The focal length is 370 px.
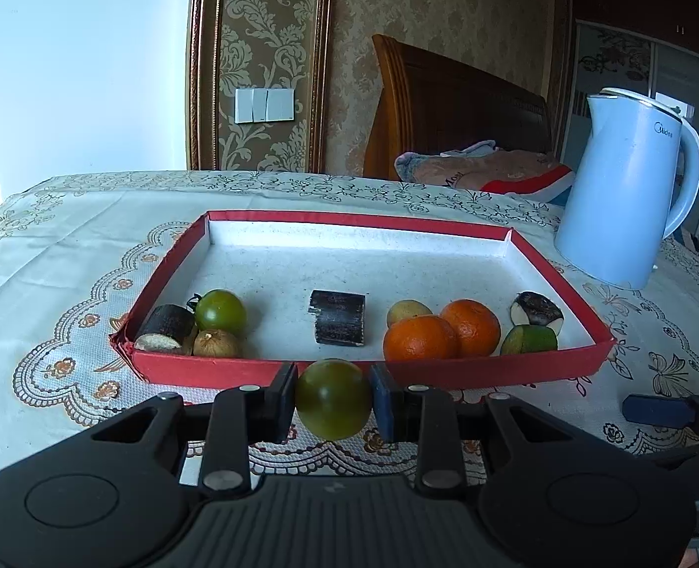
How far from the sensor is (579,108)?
272.5cm

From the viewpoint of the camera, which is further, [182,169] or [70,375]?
[182,169]

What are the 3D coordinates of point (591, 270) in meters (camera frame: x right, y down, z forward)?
(0.291, -0.016, 0.379)

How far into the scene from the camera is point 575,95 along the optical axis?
8.850ft

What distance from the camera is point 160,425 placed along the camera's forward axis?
75 mm

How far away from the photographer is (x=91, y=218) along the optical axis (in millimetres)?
382

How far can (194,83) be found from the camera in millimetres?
697

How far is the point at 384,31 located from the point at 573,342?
121.6cm

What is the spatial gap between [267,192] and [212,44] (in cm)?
49.3

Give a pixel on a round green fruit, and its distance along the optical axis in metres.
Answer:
[333, 388], 0.131 metres

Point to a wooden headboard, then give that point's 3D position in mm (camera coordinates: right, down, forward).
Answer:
[462,109], at (469, -710, 1361)

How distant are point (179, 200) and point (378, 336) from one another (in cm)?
34.4

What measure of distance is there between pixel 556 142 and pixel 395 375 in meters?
3.329

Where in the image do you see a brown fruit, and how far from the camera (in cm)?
(216, 343), 19.0 cm

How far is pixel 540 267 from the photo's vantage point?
0.314 meters

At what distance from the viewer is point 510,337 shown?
0.223 m

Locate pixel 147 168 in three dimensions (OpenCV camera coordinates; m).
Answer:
(-0.475, -0.273, 0.757)

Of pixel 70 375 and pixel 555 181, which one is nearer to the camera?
pixel 70 375

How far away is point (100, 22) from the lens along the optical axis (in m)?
0.520

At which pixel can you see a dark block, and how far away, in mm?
(338,317), 221 mm

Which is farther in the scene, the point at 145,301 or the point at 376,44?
the point at 376,44
